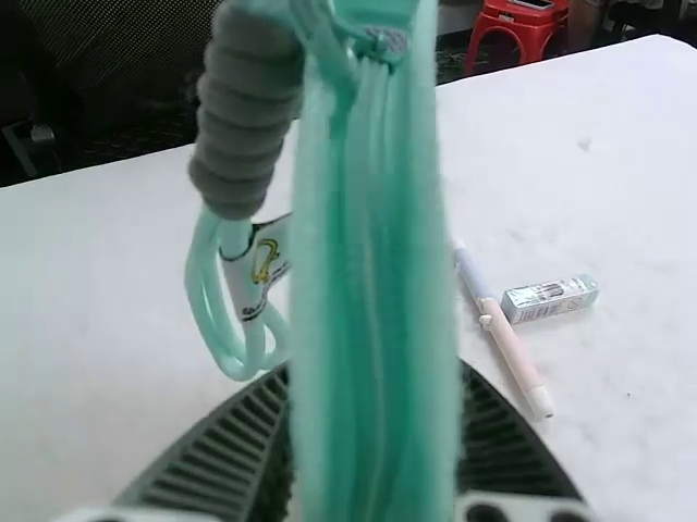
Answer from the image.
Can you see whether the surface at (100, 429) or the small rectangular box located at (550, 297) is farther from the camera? the small rectangular box located at (550, 297)
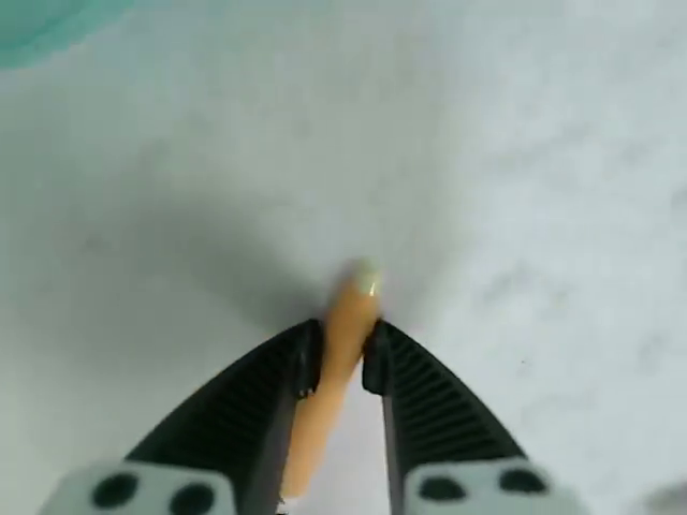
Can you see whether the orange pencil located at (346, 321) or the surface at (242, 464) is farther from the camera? the orange pencil located at (346, 321)
